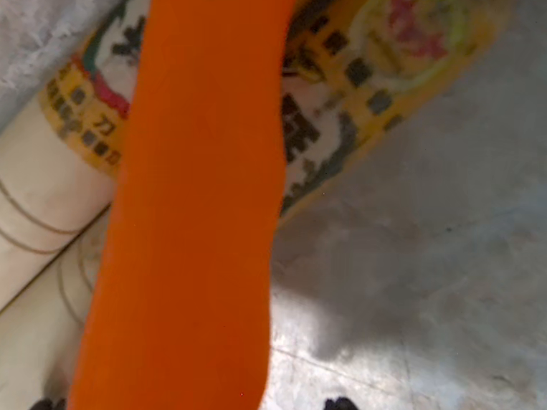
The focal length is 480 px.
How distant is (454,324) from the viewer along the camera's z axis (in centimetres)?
11.3

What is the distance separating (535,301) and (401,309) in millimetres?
25

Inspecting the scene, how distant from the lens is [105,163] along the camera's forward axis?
0.080 meters

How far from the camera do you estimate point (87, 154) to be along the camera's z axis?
7.8cm

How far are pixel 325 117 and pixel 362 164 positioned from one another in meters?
0.026

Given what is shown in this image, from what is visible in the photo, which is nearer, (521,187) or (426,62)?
(426,62)

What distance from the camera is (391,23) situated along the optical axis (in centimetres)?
7.4

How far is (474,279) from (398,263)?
0.015 meters

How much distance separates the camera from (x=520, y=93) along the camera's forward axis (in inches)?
3.80

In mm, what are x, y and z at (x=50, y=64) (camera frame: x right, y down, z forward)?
(-47, -28, 92)

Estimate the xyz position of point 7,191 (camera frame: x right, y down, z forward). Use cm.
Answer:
(-4.8, -0.2, 8.0)

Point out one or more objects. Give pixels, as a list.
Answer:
- orange-handled sickle (210,99)

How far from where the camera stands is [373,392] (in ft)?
0.390

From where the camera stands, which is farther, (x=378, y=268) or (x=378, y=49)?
(x=378, y=268)

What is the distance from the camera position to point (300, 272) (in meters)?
0.109

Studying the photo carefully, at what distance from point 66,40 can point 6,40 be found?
1.4 cm

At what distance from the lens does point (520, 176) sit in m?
0.102
